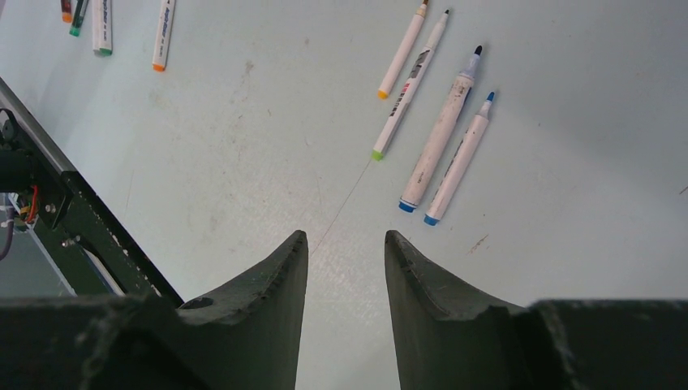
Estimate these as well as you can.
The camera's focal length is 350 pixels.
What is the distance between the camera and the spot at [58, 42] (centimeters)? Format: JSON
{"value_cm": 50.5}
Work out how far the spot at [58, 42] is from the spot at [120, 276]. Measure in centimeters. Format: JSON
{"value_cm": 35.6}
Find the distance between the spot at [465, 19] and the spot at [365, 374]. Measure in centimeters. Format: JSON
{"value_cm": 31.4}
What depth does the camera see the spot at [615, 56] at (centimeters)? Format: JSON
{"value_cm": 23.6}
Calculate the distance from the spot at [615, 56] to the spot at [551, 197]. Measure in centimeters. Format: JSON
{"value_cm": 10.3}
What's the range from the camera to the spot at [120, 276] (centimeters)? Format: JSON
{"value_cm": 45.5}
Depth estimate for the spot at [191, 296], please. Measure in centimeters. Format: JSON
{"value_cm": 40.6}
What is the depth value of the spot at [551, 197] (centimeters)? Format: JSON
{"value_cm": 25.3}
